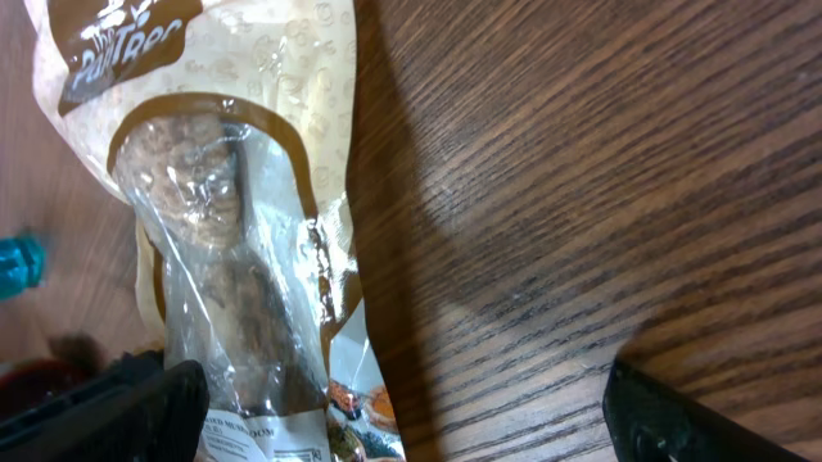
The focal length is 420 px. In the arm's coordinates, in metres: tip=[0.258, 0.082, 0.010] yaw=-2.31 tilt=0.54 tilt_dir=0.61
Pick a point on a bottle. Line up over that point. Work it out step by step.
Bottle: at (21, 250)
Where the gripper would land: (453, 330)
Offset right in the image: about -0.315 m
Offset up in the image: about -0.039 m (measured in the arm's xy plane; from this camera angle, the point appears above the landing spot)
Image right, in the arm's axes = (cos(yaw), sin(yaw)) = (cos(-2.31), sin(-2.31)) = (-0.674, -0.739)
Image up, in the arm's axes = (-sin(yaw), cos(yaw)) = (0.739, -0.674)
Move = offset right * image right + offset up * image up = -0.315 * (-0.674, -0.739) + (-0.039) * (0.739, -0.674) = (0.183, 0.259) m
Goal = tip + move = (0.258, 0.082) + (0.183, 0.259) = (0.441, 0.341) m
Length of the move = sqrt(0.183^2 + 0.259^2) = 0.317 m
Already lined up (within 0.02 m)? 0.317 >= 0.02, so no
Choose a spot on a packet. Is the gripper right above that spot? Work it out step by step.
Packet: at (195, 89)
Where the gripper would land: (453, 330)
Offset right in the image: about -0.069 m
Offset up in the image: about 0.063 m
Image right, in the arm's axes = (cos(yaw), sin(yaw)) = (cos(-2.31), sin(-2.31)) = (-0.674, -0.739)
Image up, in the arm's axes = (-sin(yaw), cos(yaw)) = (0.739, -0.674)
Move = offset right * image right + offset up * image up = -0.069 * (-0.674, -0.739) + 0.063 * (0.739, -0.674) = (0.093, 0.009) m
Goal = tip + move = (0.258, 0.082) + (0.093, 0.009) = (0.351, 0.091) m
Length of the move = sqrt(0.093^2 + 0.009^2) = 0.093 m
Lined up (within 0.02 m)? 0.093 >= 0.02, so no
